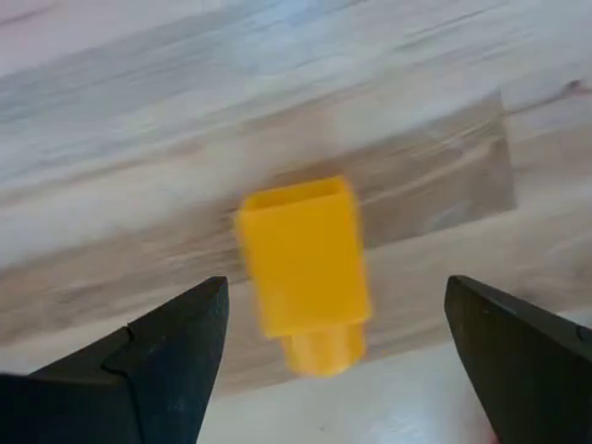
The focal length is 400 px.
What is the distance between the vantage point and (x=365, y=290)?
0.111m

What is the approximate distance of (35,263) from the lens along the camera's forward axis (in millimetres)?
143

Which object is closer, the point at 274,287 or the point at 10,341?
the point at 274,287

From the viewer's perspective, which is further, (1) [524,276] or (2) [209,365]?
(1) [524,276]

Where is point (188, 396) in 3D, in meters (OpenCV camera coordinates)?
(-0.021, 0.034, 0.078)

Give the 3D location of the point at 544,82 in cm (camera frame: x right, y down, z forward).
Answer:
(7.9, -4.5, 12.5)

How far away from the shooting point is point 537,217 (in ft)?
0.446

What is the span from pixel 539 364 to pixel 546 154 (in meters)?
0.087

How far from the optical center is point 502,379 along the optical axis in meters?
0.080

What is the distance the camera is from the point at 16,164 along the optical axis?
134 millimetres

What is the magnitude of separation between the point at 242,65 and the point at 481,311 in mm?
98

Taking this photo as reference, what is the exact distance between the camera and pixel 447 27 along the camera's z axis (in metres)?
0.121

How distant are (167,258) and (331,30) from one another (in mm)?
93

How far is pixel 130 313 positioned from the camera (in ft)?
0.484

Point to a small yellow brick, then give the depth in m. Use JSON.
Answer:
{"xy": [305, 278], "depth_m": 0.109}

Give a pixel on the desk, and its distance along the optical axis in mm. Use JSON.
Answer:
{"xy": [95, 147], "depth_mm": 133}

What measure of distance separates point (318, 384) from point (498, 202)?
0.309 feet

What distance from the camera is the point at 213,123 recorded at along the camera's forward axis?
130 millimetres

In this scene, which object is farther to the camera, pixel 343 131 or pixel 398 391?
pixel 398 391
